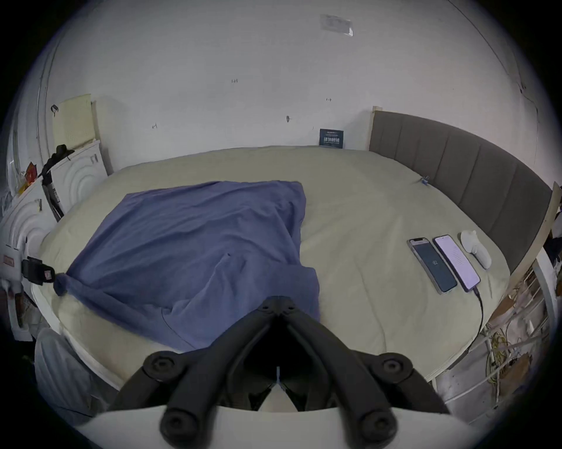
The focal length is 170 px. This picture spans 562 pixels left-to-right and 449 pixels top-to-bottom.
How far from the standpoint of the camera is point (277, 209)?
0.337 metres

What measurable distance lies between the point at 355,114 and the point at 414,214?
934mm

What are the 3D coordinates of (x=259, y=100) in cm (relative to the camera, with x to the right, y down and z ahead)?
(-13.6, -78.4, 84.7)

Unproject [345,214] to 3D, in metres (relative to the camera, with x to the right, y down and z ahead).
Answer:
(0.148, -0.024, 0.362)

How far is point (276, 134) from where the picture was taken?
0.994m

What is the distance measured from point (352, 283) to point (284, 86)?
111.4cm

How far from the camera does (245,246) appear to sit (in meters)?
0.264

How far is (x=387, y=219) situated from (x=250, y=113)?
994mm

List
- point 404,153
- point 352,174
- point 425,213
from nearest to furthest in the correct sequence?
point 425,213
point 352,174
point 404,153

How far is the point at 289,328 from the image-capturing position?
0.242 feet

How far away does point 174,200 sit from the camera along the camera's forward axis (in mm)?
399

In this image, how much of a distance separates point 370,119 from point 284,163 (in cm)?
84.0

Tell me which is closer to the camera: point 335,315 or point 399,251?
point 335,315

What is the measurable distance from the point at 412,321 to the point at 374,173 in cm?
55.3

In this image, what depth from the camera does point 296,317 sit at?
0.260 ft

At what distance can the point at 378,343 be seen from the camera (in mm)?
157

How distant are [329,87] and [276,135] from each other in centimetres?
49.2

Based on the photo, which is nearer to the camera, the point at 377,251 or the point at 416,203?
the point at 377,251

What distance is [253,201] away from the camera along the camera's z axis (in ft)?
1.167

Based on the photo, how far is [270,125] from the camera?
95.4 centimetres

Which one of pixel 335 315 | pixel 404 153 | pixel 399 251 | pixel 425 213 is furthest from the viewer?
pixel 404 153

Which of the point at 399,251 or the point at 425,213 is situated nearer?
the point at 399,251

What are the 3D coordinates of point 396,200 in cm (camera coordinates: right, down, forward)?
(33.5, -7.0, 40.6)
